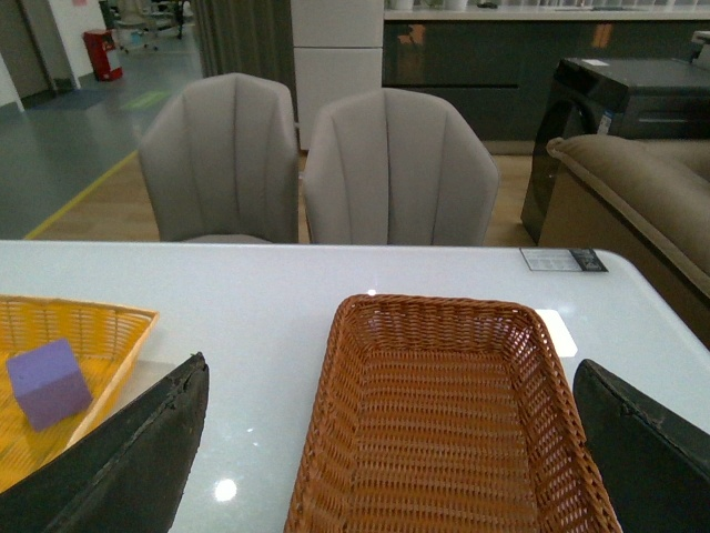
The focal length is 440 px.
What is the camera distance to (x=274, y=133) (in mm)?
1095

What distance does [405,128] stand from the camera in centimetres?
100.7

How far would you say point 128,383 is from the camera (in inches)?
20.36

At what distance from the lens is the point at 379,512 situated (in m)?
0.392

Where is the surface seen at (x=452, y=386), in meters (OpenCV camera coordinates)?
(0.112, 0.133, 0.510)

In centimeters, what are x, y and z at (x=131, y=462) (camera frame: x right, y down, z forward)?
(-3.6, 3.1, 7.0)

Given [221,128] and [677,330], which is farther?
[221,128]

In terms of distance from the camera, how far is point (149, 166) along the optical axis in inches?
45.50

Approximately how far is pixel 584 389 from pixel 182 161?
123.9 cm

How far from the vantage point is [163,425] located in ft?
0.259

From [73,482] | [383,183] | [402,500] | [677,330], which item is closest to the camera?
[73,482]

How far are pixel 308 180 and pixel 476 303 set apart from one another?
546 mm

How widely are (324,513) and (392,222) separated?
77.8 centimetres

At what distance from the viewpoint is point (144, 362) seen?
0.548 m

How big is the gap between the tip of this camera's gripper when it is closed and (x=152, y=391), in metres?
0.049

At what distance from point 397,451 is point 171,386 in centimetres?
39.9

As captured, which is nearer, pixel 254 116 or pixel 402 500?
pixel 402 500

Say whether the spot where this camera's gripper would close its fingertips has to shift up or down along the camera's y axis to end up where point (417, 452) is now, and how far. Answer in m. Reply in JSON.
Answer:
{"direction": "down", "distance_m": 0.159}

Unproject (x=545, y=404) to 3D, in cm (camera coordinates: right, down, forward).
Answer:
(19.6, 13.7, 45.3)

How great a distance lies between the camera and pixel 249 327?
60.9 centimetres

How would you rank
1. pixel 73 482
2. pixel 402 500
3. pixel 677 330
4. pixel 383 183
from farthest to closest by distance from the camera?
pixel 383 183
pixel 677 330
pixel 402 500
pixel 73 482

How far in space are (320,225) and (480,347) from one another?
0.533 meters

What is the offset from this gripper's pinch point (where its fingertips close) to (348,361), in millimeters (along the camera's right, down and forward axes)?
(-15, 81, 409)

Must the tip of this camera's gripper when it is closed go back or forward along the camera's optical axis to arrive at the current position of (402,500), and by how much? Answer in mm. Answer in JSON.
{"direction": "forward", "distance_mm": 301}

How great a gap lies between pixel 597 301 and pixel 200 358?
73.1cm

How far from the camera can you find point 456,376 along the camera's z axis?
521mm

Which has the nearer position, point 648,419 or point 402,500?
point 648,419
